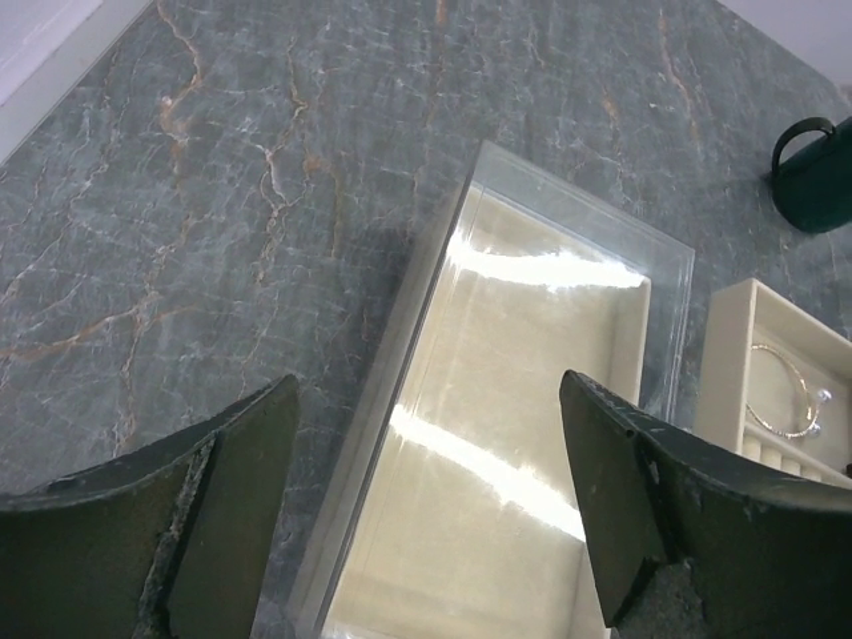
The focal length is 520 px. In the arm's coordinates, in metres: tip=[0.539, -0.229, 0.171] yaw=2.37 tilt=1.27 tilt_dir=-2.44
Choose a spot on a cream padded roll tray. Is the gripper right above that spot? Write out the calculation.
Cream padded roll tray: pixel (447, 533)
Spot straight below the gripper: (380, 426)
Error right in the picture ≈ 0.045 m
Error up in the picture ≈ -0.040 m
Picture right, in the arm's axes = (cos(yaw), sin(yaw)) = (cos(2.37), sin(2.37)) = (-0.717, 0.697)
Picture up, in the arm's axes = (-sin(yaw), cos(yaw)) = (-0.697, -0.717)
Move = error right · picture right + error up · picture up = 0.045 · (-0.717, 0.697) + (-0.040) · (-0.697, -0.717) = (-0.004, 0.060) m
Goal = tip + move = (0.539, -0.229) + (-0.004, 0.060) = (0.535, -0.169) m
Length of the move = √((-0.004)² + 0.060²) = 0.060 m
Lined up (within 0.02 m)? 0.060 ≥ 0.02, so no
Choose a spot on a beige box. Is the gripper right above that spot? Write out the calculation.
Beige box: pixel (750, 313)
Spot straight below the gripper: (380, 426)
Error right in the picture ≈ 0.211 m
Error up in the picture ≈ 0.074 m
Picture right, in the arm's axes = (cos(yaw), sin(yaw)) = (cos(2.37), sin(2.37)) = (-0.717, 0.697)
Picture up, in the arm's axes = (-sin(yaw), cos(yaw)) = (-0.697, -0.717)
Move = error right · picture right + error up · picture up = 0.211 · (-0.717, 0.697) + 0.074 · (-0.697, -0.717) = (-0.203, 0.094) m
Goal = tip + move = (0.539, -0.229) + (-0.203, 0.094) = (0.336, -0.135) m
Length of the move = √((-0.203)² + 0.094²) = 0.224 m
Lined up (within 0.02 m)? 0.224 ≥ 0.02, so no
